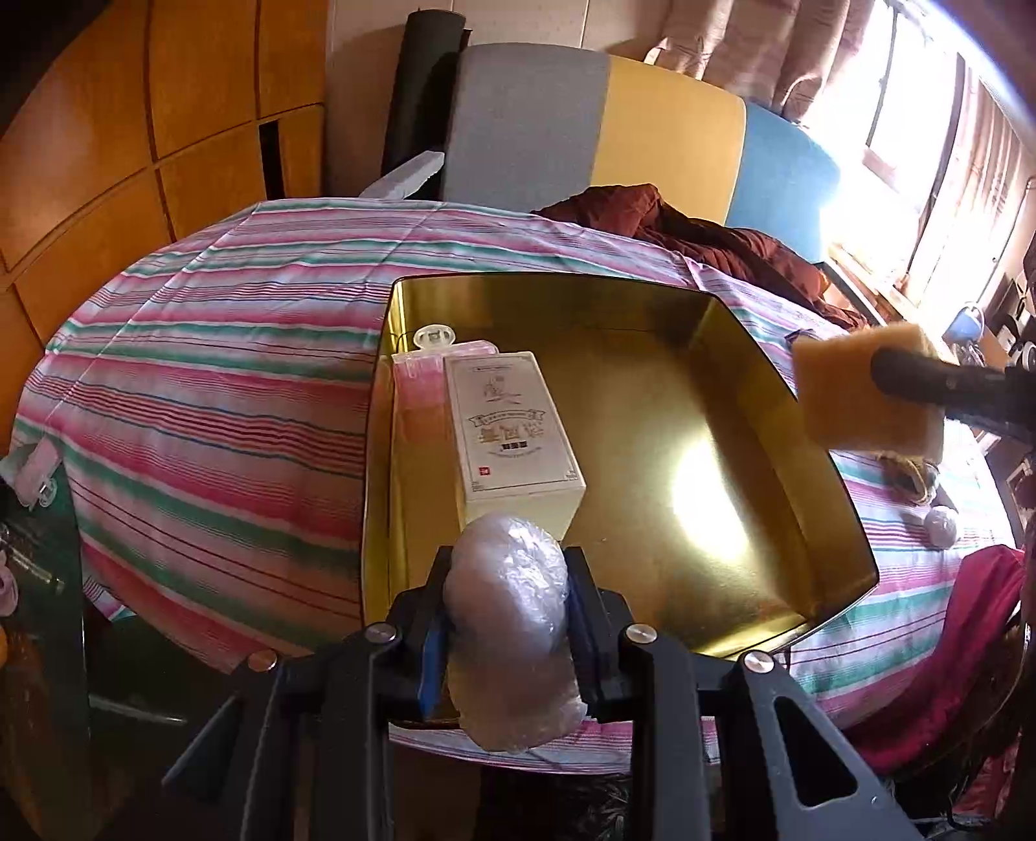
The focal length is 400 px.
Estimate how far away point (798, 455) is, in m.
0.230
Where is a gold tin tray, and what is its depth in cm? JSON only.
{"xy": [713, 515], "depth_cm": 23.0}
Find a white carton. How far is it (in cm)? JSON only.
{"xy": [519, 468], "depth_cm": 17.0}
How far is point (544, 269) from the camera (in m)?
0.387
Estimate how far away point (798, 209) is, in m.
0.743
